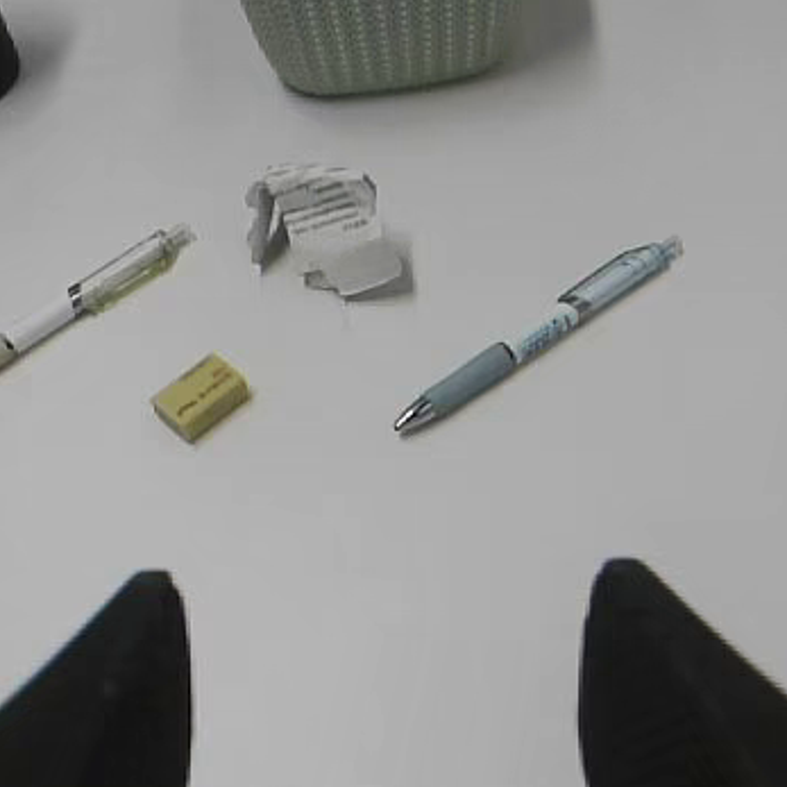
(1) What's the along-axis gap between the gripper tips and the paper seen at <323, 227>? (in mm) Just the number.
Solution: 343
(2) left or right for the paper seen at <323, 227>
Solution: left
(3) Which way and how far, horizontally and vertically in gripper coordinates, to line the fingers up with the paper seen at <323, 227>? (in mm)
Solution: left: 20, down: 44
